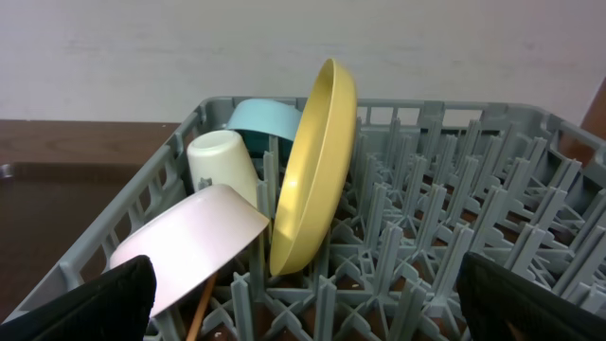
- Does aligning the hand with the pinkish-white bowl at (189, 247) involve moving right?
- nope
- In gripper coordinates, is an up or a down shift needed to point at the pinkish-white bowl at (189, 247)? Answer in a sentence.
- In gripper coordinates, pointing straight at the pinkish-white bowl at (189, 247) requires the gripper to move down.
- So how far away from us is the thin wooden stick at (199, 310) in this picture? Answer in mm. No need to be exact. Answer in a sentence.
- The camera's distance to the thin wooden stick at (199, 310) comes out to 242mm.
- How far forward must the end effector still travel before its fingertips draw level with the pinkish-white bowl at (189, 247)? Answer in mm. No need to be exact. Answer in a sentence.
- For the fingertips to be even with the pinkish-white bowl at (189, 247), the arm must advance 78mm.
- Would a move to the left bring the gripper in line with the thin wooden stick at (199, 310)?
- yep
